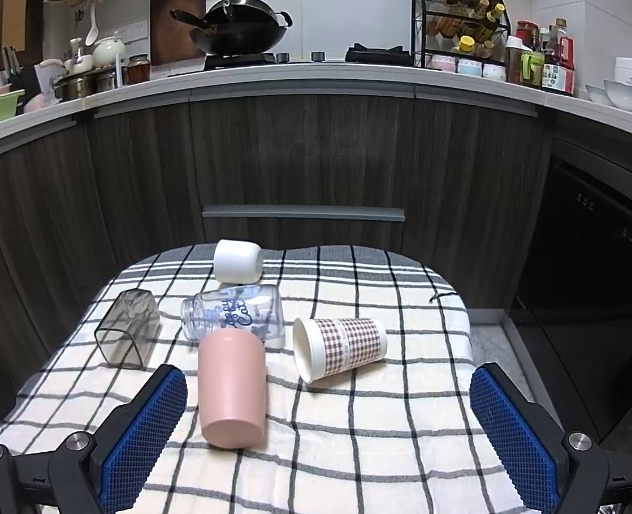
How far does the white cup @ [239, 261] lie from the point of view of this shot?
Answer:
The estimated depth of the white cup @ [239, 261] from the camera is 51.7 centimetres.
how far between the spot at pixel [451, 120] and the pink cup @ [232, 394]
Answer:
Between the spot at pixel [451, 120] and the pink cup @ [232, 394], the distance is 82.9 centimetres.
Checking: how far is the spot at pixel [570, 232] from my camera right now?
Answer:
In this image, the depth of the spot at pixel [570, 232] is roughly 69.9 centimetres.
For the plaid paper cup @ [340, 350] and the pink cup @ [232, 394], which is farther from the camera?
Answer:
Of the plaid paper cup @ [340, 350] and the pink cup @ [232, 394], the one with the larger depth is the plaid paper cup.
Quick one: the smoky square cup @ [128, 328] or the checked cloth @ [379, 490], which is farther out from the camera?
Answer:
Of the pair the checked cloth @ [379, 490] and the smoky square cup @ [128, 328], the one farther out is the smoky square cup.
